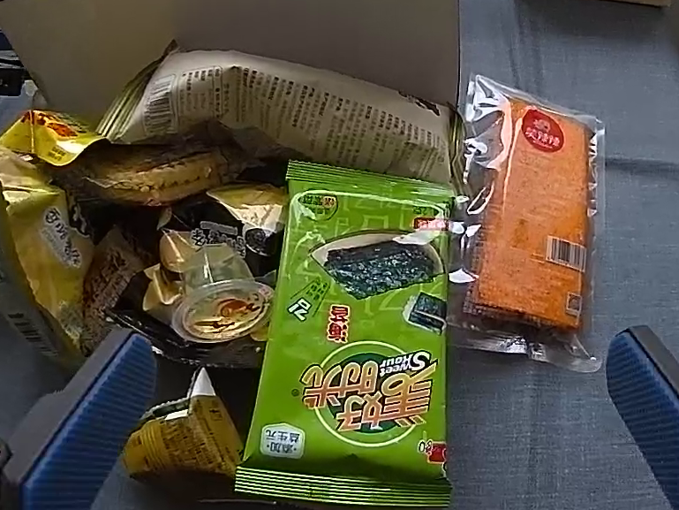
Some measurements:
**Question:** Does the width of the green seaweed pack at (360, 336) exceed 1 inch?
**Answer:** Yep.

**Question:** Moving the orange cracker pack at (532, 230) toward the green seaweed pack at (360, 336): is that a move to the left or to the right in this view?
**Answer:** Left.

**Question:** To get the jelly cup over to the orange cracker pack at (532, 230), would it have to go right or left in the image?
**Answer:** Right.

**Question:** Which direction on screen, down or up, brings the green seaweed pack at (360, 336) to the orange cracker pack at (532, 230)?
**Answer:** Up.

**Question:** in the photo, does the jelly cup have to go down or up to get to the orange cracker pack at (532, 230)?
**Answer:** Up.

